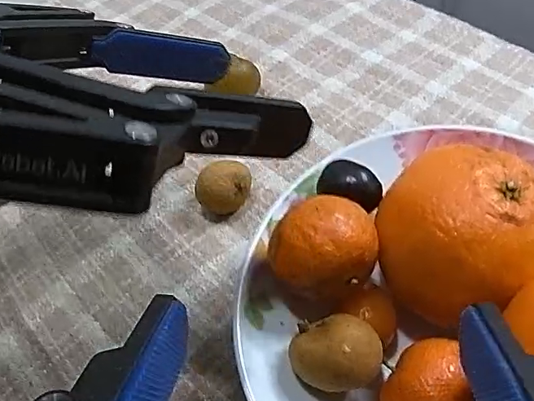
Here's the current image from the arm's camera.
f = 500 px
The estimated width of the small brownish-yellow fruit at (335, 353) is 31 mm.
